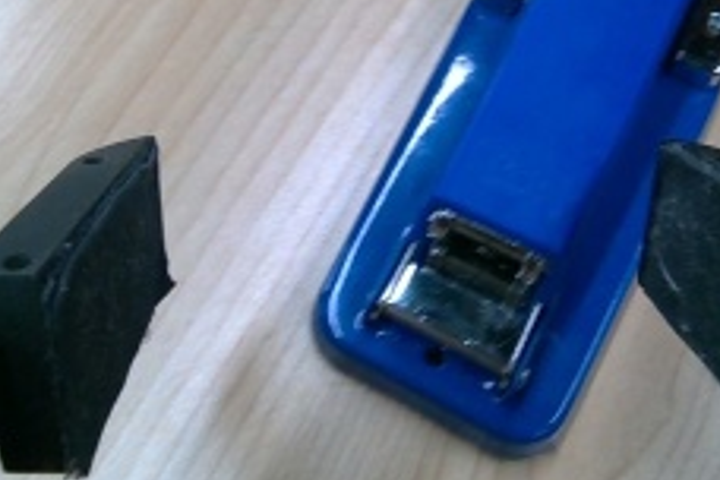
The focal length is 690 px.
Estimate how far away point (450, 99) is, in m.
0.142
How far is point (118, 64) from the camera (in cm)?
16.5
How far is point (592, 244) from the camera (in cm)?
12.6
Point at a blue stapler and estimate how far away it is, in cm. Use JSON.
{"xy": [481, 273], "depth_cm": 11.3}
